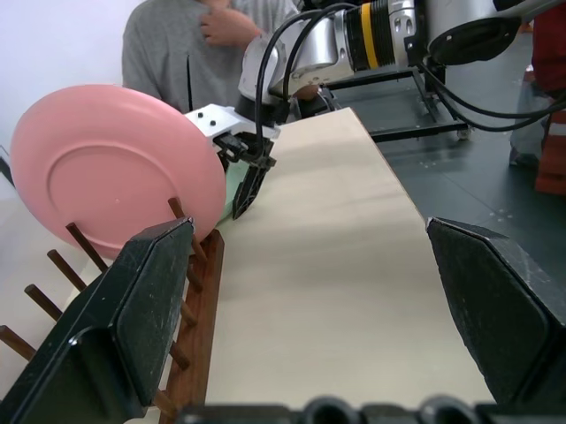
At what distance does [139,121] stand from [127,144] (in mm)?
22

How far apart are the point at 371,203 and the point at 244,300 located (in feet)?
0.570

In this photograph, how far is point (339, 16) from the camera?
325 millimetres

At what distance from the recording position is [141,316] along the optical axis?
0.221ft

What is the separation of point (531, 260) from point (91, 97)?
30.1 centimetres

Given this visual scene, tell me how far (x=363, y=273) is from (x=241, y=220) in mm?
168

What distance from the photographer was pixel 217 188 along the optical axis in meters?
0.328

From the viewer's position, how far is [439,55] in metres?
0.301

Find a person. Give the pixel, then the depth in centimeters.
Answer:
(194, 45), 87.7 centimeters

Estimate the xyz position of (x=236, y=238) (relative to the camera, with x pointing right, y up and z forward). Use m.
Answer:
(-0.051, -0.030, 0.395)

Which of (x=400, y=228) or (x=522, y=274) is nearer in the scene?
(x=522, y=274)

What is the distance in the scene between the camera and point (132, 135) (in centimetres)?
28.3

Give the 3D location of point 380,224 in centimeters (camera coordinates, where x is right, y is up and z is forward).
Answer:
(10.0, -1.2, 35.7)

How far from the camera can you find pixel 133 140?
0.284m

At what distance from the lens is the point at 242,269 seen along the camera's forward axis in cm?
35.3

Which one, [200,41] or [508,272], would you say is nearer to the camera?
[508,272]

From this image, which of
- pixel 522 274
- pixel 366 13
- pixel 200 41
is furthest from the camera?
pixel 200 41

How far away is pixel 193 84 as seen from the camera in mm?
903
